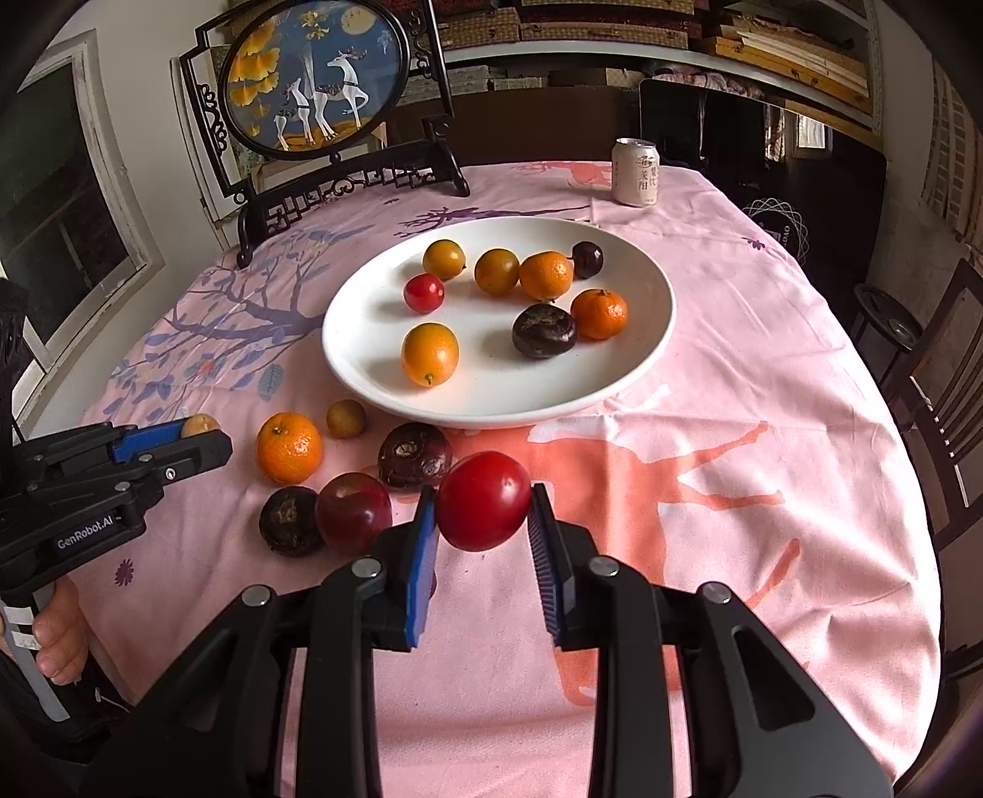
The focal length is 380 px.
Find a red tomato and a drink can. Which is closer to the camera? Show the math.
Red tomato: at (483, 499), depth ≈ 10.5 cm
Drink can: at (633, 156), depth ≈ 38.0 cm
Compare the depths: 10.5 < 38.0
Closer: red tomato
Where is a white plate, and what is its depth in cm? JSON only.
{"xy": [496, 386], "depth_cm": 23.3}
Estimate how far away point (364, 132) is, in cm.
46.7
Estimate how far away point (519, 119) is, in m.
0.946
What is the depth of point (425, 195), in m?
0.529
